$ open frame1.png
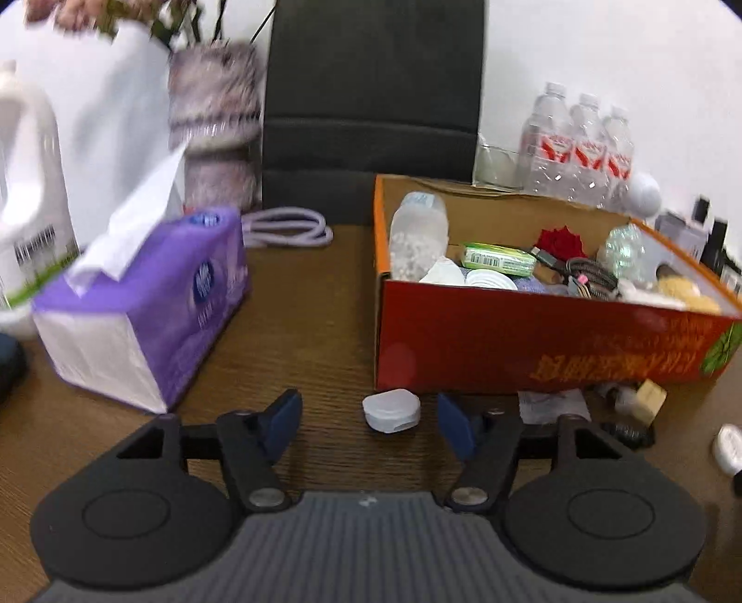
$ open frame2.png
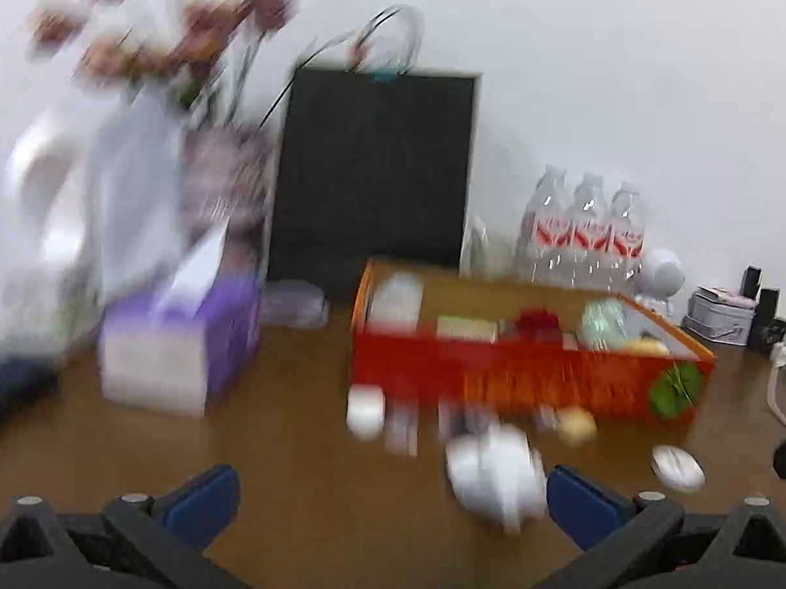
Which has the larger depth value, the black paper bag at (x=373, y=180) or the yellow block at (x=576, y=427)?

Comparing the yellow block at (x=576, y=427) and the black paper bag at (x=373, y=180), the more distant object is the black paper bag.

